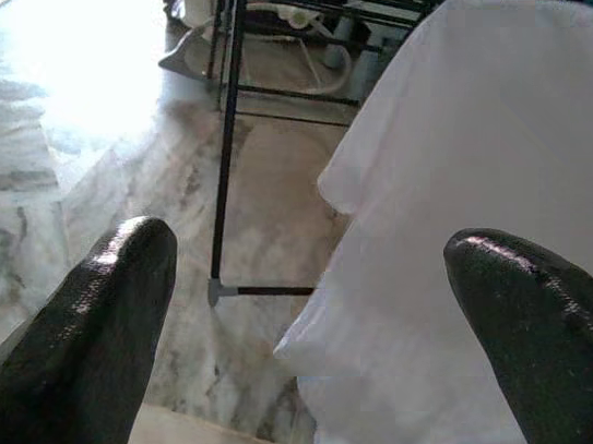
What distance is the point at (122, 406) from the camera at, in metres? 0.072 metres
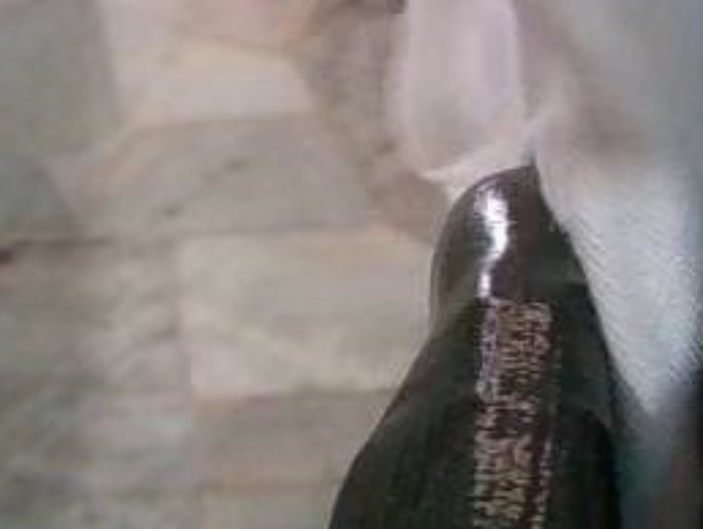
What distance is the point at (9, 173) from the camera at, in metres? 0.999 metres
